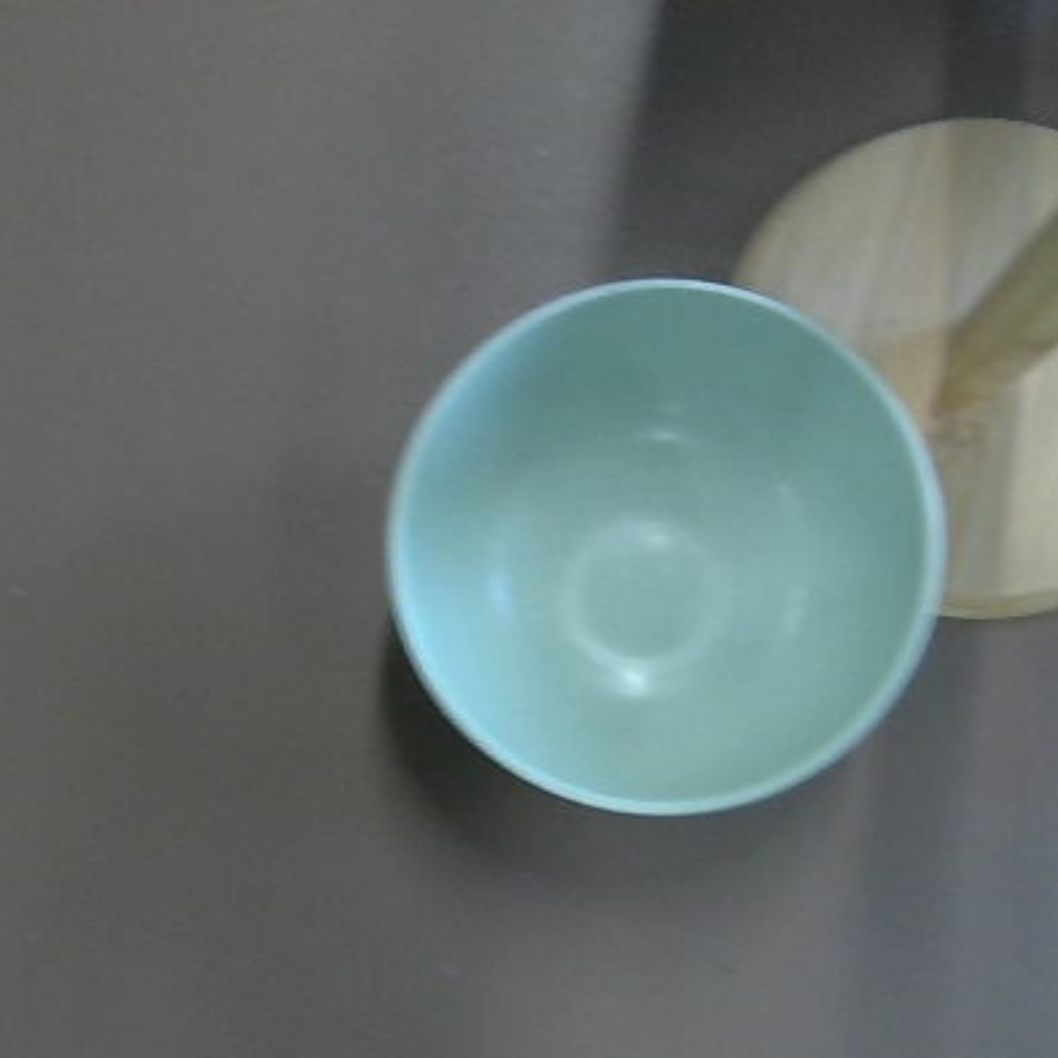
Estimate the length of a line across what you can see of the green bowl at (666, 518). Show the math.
True size: about 13.0 cm
Opposite edges: (389, 547), (943, 547)
Size in the image = 943 - 389 = 554 px
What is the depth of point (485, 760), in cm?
35.5
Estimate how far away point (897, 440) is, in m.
0.298
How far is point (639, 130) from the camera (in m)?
0.379
